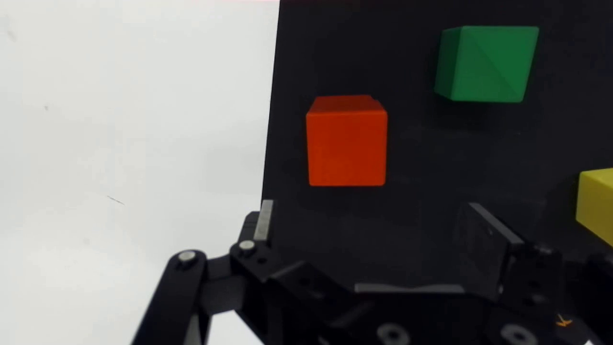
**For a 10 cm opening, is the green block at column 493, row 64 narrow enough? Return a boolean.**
True

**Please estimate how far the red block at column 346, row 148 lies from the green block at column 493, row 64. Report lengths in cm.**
12 cm.

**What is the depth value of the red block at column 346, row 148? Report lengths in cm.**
22 cm.

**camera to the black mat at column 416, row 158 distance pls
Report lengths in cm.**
33 cm.

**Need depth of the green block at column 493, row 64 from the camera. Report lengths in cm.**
24 cm.

